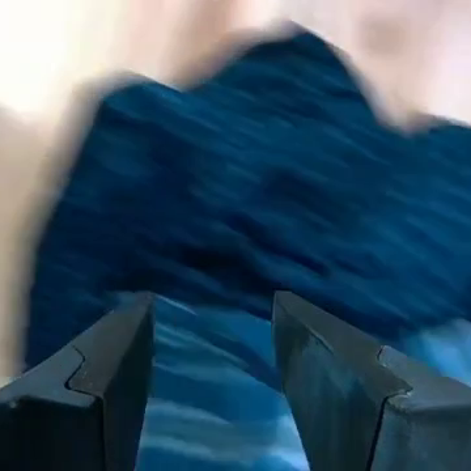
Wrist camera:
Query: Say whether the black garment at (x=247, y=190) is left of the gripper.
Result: No.
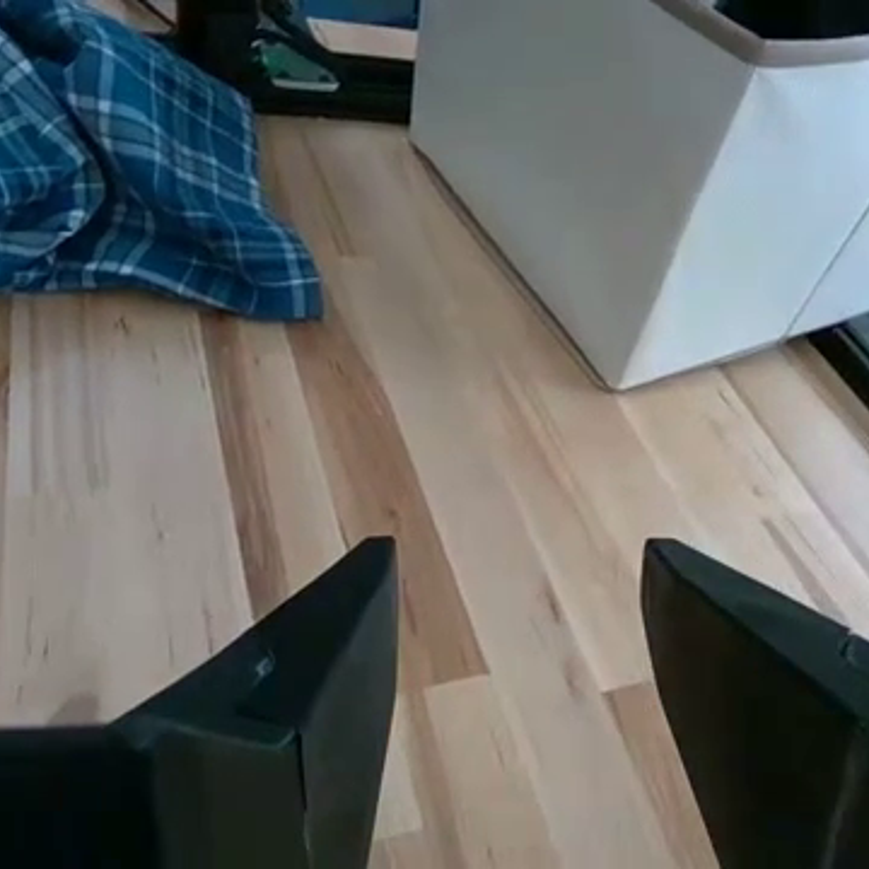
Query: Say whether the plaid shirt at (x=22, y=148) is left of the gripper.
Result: Yes.
